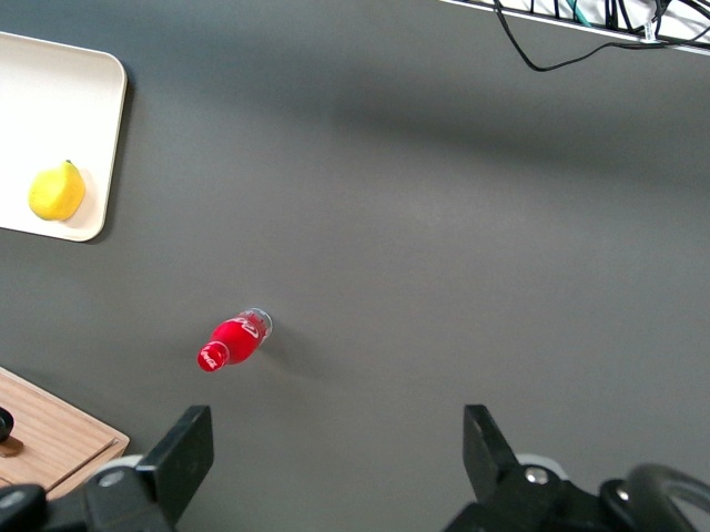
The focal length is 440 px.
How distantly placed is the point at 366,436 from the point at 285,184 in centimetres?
39.6

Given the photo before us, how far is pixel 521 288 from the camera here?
64.4 cm

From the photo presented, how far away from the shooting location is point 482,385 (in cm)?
65.8

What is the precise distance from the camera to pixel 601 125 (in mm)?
623

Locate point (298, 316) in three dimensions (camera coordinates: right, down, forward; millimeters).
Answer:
(-93, 80, 653)

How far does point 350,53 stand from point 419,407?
522 millimetres

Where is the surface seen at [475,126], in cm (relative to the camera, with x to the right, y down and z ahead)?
(16.1, -19.3, 62.5)

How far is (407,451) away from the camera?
0.67 metres

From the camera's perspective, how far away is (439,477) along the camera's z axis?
67.8 centimetres

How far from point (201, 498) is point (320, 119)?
0.61 meters

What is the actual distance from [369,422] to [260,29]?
1.932 ft

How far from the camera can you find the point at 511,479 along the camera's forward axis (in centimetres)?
10.4

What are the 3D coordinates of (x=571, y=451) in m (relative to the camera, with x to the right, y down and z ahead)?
(0.318, 0.287, 0.672)

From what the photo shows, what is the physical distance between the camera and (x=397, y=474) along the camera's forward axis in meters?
0.68

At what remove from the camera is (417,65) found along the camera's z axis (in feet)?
2.02

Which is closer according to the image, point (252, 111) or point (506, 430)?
point (252, 111)

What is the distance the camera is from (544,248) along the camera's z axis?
0.64 metres

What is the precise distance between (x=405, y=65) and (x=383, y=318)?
0.36m

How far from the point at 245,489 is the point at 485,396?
1.307ft
